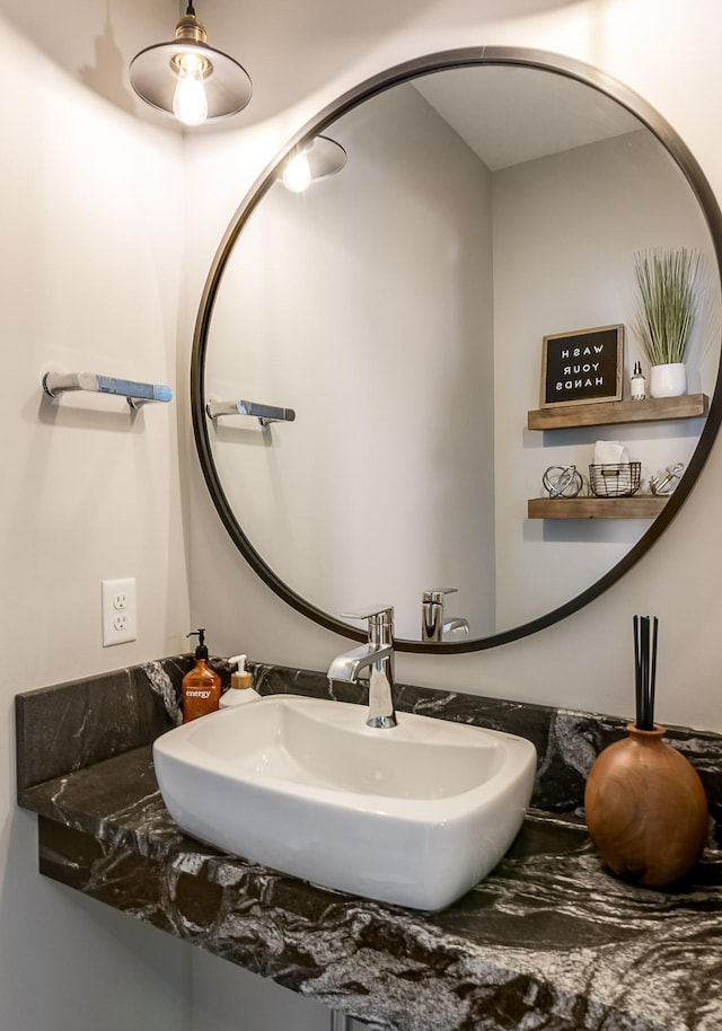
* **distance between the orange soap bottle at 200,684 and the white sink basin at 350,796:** 0.61 m
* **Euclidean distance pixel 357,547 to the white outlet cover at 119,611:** 0.43 m
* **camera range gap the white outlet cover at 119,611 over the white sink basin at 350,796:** 0.51 m
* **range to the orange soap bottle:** 1.60 m
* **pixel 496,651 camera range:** 1.39 m
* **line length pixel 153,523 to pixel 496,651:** 0.67 m
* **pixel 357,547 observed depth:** 1.53 m
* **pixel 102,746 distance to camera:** 1.51 m
